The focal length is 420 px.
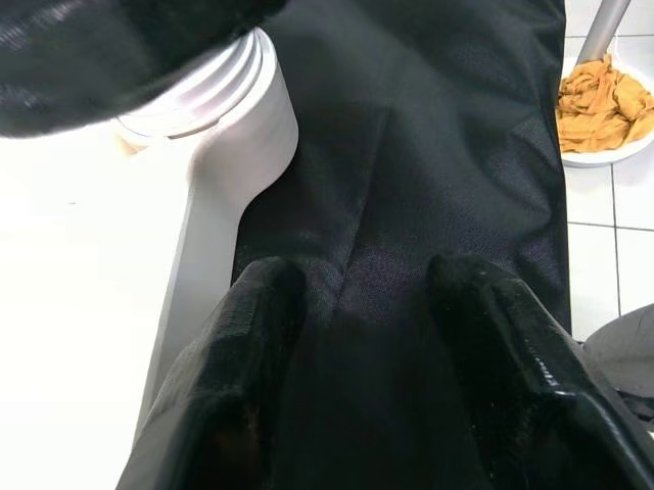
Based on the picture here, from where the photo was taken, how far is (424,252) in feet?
0.39

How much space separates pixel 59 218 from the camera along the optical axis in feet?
0.41

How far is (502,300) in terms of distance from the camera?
0.232 feet

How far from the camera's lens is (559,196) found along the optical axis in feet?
0.40

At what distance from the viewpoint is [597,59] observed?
34.24 inches

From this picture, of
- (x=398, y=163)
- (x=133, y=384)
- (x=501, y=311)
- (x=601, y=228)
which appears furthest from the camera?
(x=601, y=228)

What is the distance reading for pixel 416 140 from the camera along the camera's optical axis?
0.452ft

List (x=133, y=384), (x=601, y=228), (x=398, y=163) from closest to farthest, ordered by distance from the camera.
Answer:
(x=133, y=384), (x=398, y=163), (x=601, y=228)

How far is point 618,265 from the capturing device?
2.610ft

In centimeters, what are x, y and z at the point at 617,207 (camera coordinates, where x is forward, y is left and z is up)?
(83.7, -57.6, 7.6)

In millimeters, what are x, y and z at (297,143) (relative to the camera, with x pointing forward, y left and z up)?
(144, 11, 35)

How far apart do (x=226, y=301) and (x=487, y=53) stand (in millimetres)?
133

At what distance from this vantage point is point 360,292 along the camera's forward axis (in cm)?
11.7

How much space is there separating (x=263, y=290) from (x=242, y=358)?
20mm

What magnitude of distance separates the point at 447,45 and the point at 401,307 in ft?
0.34

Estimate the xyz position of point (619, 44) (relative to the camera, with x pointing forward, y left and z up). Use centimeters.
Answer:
(96.4, -66.7, 46.5)

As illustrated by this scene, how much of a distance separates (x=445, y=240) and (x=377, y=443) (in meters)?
0.06

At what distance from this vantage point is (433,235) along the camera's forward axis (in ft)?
0.40

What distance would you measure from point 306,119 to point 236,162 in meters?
0.04

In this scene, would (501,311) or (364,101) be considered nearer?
(501,311)

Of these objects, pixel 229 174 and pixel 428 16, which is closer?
pixel 229 174

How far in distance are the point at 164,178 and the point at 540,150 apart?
0.368ft

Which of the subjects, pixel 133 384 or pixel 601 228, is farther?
pixel 601 228
